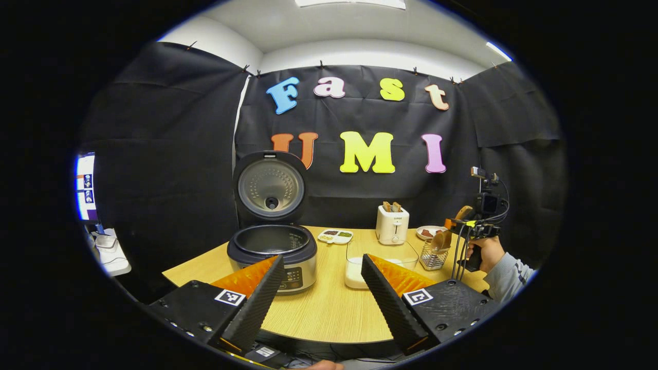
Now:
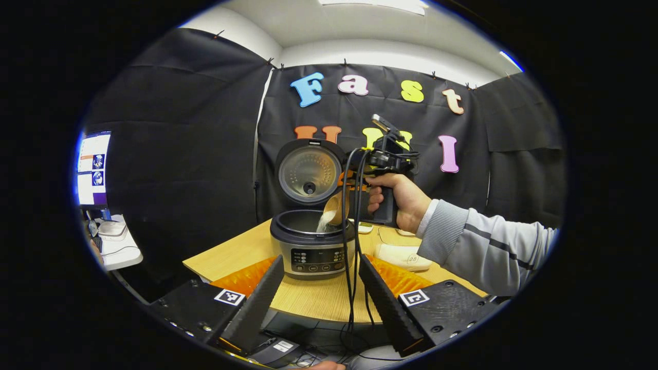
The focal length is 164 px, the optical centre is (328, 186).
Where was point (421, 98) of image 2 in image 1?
[401, 96]
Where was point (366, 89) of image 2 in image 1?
[343, 91]
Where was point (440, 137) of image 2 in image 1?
[423, 136]
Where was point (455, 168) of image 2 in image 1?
[442, 168]
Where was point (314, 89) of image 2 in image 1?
[290, 95]
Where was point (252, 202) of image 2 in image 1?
[233, 214]
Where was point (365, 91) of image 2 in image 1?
[341, 93]
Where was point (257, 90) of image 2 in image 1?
[233, 100]
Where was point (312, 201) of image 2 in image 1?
[276, 215]
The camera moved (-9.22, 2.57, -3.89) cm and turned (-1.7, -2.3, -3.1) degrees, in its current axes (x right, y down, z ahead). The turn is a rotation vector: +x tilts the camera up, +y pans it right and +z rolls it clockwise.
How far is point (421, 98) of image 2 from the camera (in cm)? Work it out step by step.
In image 1: (401, 96)
Lens distortion: too large to triangulate
Estimated depth ≈ 88.1 cm
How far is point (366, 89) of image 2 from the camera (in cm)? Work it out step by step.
In image 1: (343, 91)
Lens distortion: too large to triangulate
Estimated depth ≈ 94.8 cm
